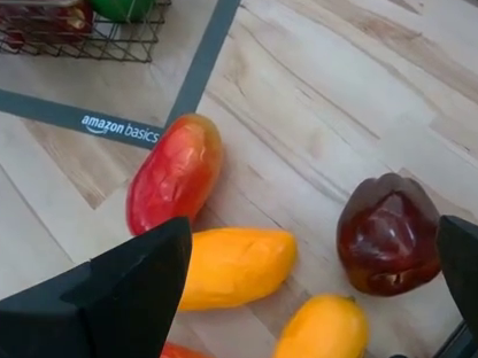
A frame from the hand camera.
If the left half of the photo were blacked out, could you still see the dark red pepper near x=387, y=223?
(a) no (b) yes
Answer: (b)
If a hook dragged the dark red pepper near x=387, y=223 horizontally until it reached the nearer side edge of the picture, would it move right or left?
(a) left (b) right
Answer: (b)
